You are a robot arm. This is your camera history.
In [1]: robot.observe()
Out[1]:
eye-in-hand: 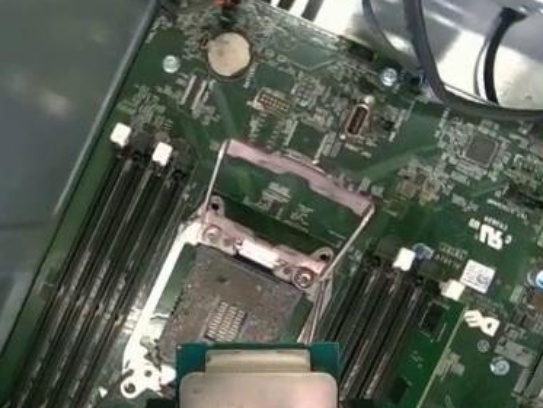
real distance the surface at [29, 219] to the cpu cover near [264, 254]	10.2 cm
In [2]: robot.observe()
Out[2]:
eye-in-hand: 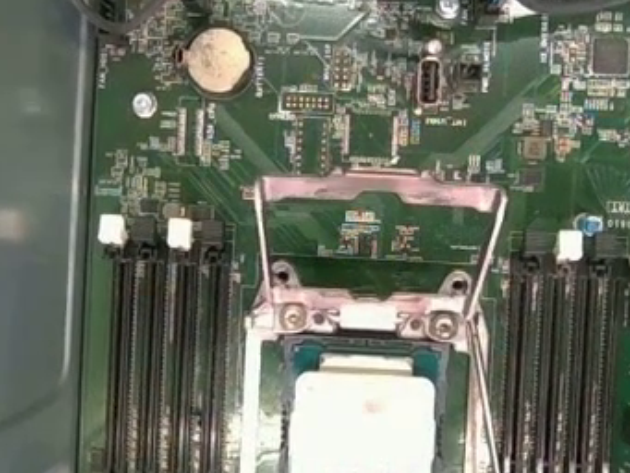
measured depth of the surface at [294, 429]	22.5 cm
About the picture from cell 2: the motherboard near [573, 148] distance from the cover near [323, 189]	7.9 cm
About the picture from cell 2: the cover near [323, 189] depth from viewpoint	22.6 cm
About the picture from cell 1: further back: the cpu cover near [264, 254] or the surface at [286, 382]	the cpu cover near [264, 254]
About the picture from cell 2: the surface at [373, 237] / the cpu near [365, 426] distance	5.8 cm
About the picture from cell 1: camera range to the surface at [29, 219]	23.4 cm
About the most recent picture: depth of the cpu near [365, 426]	22.3 cm
